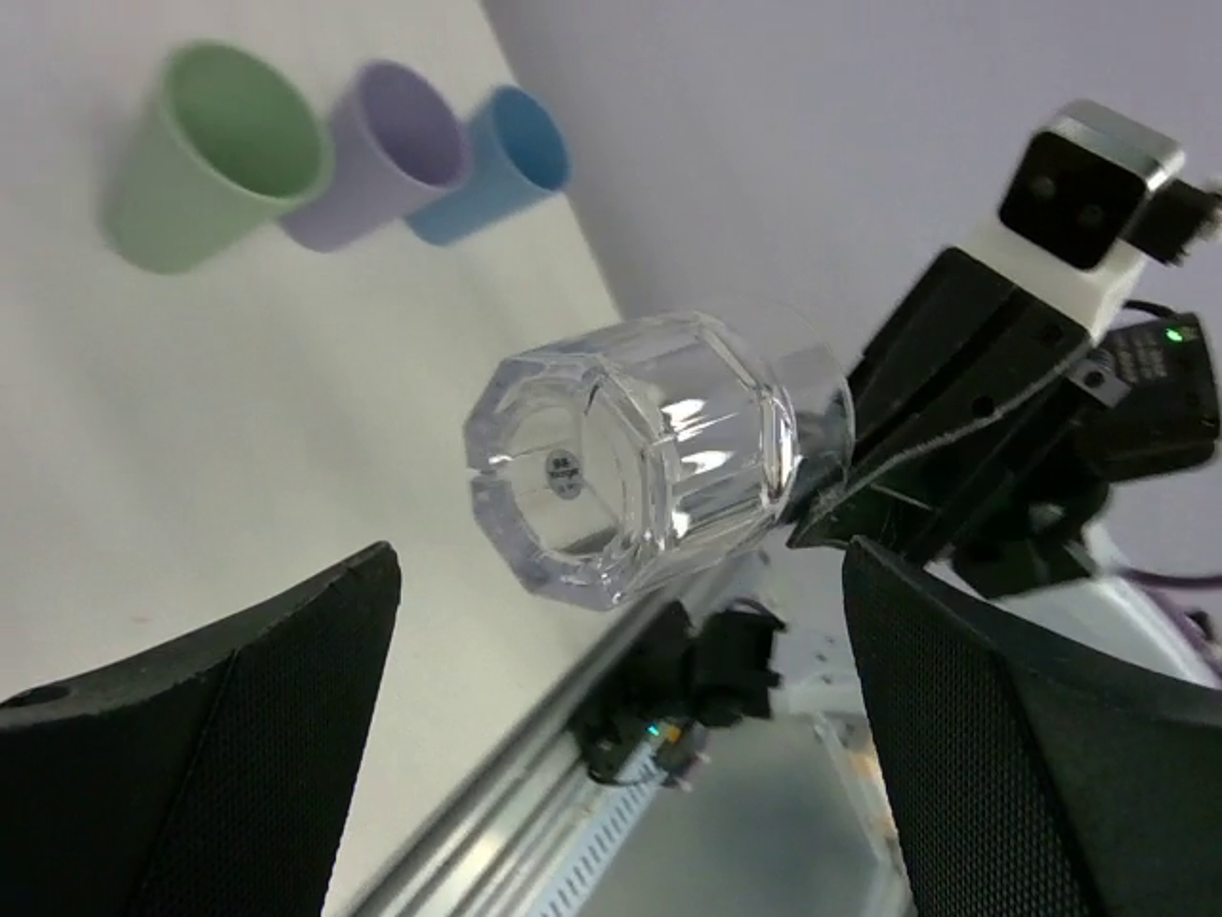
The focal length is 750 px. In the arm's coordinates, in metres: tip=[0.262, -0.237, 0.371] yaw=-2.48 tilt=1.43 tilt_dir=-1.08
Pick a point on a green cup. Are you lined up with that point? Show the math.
Green cup: pixel (231, 151)
Where the gripper would land if it went straight down: (44, 721)
Offset right in the image: about -0.022 m, ignoring height (the point only appears right of the landing spot because of the viewpoint)
Offset up in the image: about 0.306 m
Image right, in the arm's axes = (cos(yaw), sin(yaw)) = (cos(-2.48), sin(-2.48)) = (-0.789, -0.614)
Image up, in the arm's axes = (-sin(yaw), cos(yaw)) = (0.614, -0.789)
Move = offset right * image right + offset up * image up = -0.022 * (-0.789, -0.614) + 0.306 * (0.614, -0.789) = (0.205, -0.228) m
Target = tip + move = (0.262, -0.237) + (0.205, -0.228) = (0.467, -0.465) m
Length of the move = sqrt(0.205^2 + (-0.228)^2) = 0.307 m
Lined up (within 0.02 m)? 0.307 >= 0.02, so no
